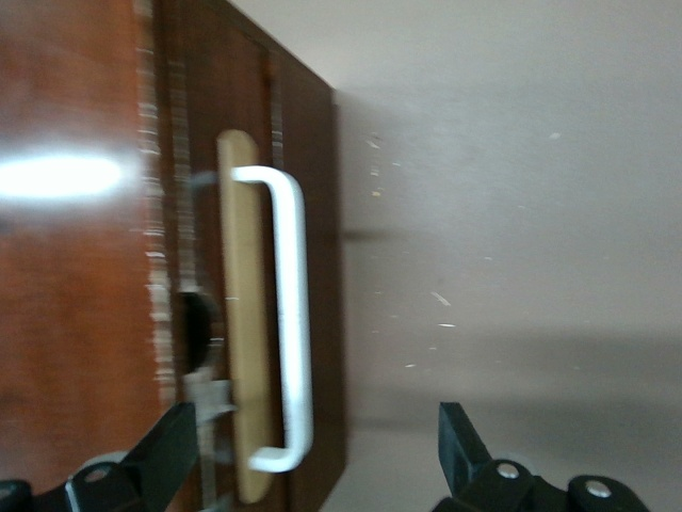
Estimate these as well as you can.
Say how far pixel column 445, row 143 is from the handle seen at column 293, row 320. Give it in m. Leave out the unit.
0.20
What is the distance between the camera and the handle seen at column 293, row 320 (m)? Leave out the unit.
0.21
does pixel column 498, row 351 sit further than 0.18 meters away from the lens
Yes.
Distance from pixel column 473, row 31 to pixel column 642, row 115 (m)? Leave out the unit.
0.14
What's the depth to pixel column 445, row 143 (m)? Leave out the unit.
0.33
